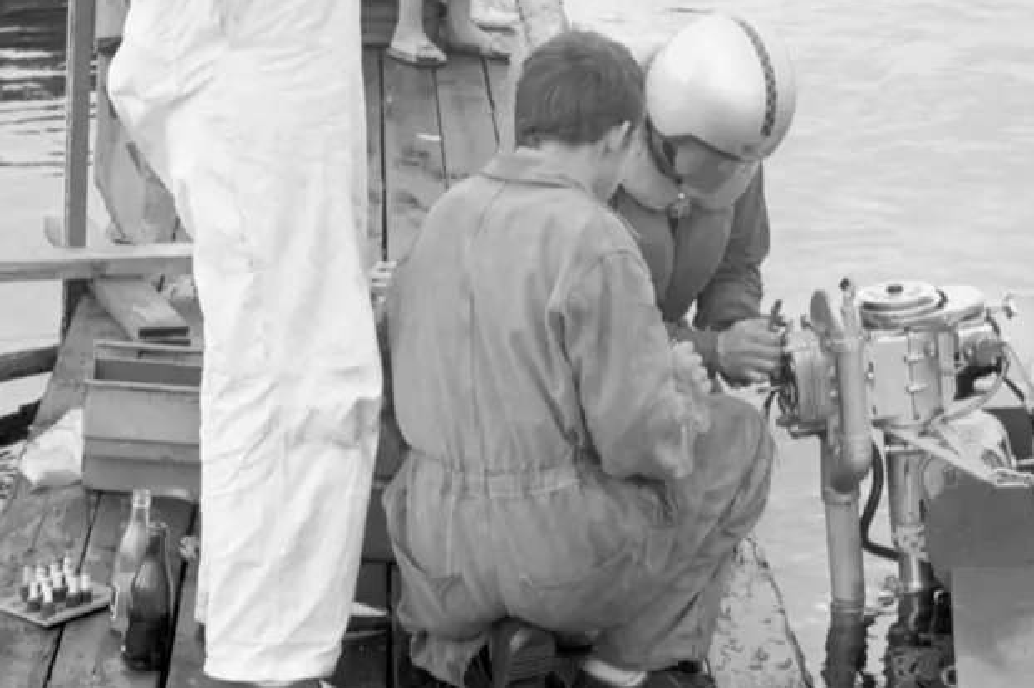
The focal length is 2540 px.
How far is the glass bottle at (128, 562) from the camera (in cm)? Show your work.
Edges: (146, 491), (112, 628)
Real span: about 25.5 cm
Span in pixels = sqrt((146 - 112)^2 + (628 - 491)^2) = 141 px
Distance from the camera = focal length * real span / span in pixels = 2540 * 25.5 / 141 = 459.4 cm
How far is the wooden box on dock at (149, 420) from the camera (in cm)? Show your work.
Edges: (151, 344), (152, 495)
Real span: about 30.2 cm
Span in pixels = sqrt((152 - 151)^2 + (495 - 344)^2) = 151 px
Distance from the camera = focal length * real span / span in pixels = 2540 * 30.2 / 151 = 508.0 cm
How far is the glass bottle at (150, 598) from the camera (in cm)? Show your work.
Edges: (160, 523), (141, 673)
Real span: about 25.6 cm
Span in pixels = sqrt((160 - 141)^2 + (673 - 523)^2) = 151 px
Distance from the camera = focal length * real span / span in pixels = 2540 * 25.6 / 151 = 430.6 cm
